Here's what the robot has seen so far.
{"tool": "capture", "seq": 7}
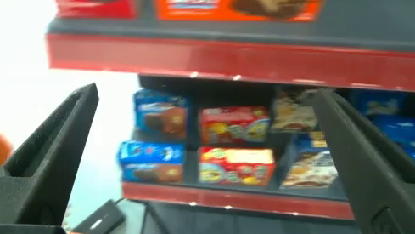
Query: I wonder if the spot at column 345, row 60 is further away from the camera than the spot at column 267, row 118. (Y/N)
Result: N
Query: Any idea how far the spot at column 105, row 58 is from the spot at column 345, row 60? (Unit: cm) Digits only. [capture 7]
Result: 22.1
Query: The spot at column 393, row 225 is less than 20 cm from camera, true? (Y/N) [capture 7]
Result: Y
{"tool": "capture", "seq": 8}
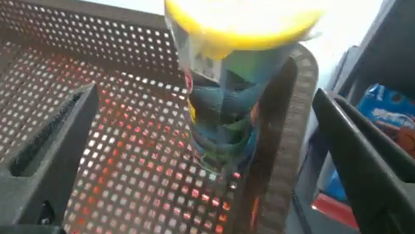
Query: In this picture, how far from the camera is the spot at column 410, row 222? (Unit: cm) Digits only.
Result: 7.6
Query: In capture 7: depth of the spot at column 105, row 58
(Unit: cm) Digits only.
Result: 25.7
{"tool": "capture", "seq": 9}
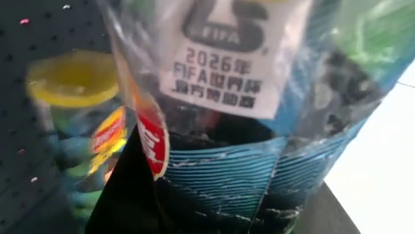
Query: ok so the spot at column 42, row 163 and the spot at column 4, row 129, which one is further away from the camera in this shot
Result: spot at column 42, row 163
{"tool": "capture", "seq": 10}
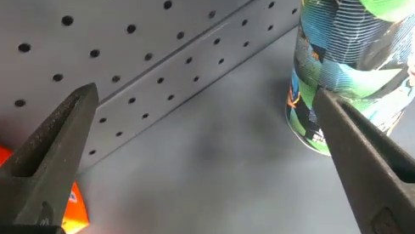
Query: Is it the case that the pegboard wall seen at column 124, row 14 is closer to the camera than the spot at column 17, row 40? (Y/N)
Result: N
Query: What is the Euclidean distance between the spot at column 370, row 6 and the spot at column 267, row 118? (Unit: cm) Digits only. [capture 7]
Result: 28.5
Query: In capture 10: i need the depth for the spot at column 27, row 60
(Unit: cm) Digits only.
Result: 13.1
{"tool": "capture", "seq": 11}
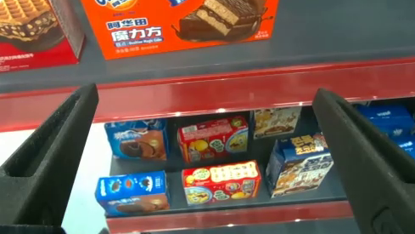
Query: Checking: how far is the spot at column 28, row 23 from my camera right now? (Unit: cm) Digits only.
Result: 18.7
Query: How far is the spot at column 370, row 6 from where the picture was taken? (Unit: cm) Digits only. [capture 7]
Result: 28.3
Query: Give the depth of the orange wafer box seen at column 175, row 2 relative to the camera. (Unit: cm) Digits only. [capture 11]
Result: 20.6
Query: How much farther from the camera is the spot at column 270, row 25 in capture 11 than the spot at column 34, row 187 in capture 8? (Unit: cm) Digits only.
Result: 15.8
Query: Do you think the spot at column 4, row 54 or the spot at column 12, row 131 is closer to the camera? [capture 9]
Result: spot at column 4, row 54
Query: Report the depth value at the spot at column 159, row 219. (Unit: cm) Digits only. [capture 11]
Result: 49.4
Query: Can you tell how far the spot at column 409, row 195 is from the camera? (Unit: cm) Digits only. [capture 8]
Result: 7.9
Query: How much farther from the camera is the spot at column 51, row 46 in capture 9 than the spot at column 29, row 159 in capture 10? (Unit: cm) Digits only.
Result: 19.8
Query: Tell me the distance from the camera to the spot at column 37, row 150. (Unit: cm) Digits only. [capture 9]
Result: 30.6
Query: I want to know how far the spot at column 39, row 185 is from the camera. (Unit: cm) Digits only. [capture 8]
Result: 7.2
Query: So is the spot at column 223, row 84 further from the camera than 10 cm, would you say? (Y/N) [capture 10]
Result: Y
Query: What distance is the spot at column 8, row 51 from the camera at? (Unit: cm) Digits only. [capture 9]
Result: 23.6
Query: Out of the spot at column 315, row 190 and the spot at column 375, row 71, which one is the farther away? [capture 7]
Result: spot at column 315, row 190
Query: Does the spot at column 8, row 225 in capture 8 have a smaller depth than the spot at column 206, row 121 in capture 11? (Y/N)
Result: Y
